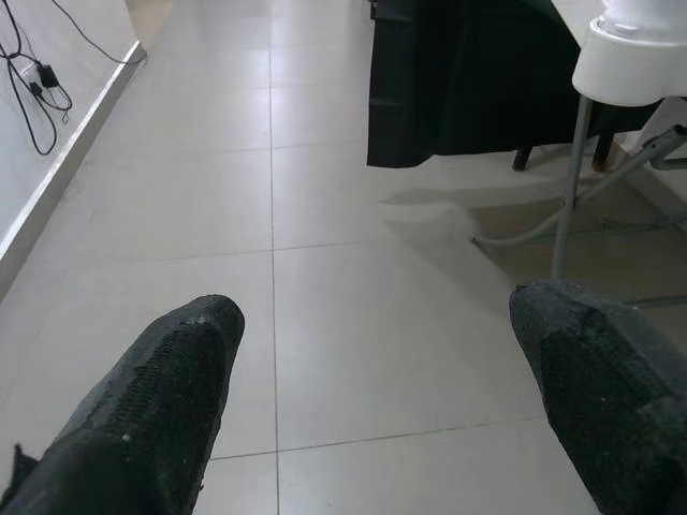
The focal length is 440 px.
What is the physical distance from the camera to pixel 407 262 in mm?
1056

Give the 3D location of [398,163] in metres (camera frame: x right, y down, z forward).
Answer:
(0.118, -0.225, 0.998)

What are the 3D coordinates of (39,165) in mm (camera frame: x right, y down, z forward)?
(-783, -245, 1093)

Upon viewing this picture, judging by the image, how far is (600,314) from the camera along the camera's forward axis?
74 mm

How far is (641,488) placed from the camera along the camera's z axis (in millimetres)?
62

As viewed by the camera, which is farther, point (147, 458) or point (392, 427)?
point (392, 427)

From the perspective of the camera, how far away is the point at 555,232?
109.1 cm

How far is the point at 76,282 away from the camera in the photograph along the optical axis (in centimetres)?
101.4

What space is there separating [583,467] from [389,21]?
2.862 feet

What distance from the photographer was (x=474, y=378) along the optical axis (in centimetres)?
85.1

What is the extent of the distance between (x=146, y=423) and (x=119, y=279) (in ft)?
3.56

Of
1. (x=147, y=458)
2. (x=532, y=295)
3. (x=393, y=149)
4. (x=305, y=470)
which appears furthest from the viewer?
(x=393, y=149)

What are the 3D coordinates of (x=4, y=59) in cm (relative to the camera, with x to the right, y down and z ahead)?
(-78.4, -46.5, 98.6)

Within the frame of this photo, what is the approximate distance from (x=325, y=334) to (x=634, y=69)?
686mm

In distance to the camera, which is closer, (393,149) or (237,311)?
(237,311)

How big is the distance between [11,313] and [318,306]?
675 mm

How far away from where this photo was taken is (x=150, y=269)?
3.426 ft

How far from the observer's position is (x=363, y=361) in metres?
0.88

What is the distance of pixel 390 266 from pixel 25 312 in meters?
0.82

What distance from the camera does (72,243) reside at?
110.4cm

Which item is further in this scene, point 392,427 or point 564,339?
point 392,427

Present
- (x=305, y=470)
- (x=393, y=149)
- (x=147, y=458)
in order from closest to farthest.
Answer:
(x=147, y=458), (x=305, y=470), (x=393, y=149)

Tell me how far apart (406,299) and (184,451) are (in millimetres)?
921
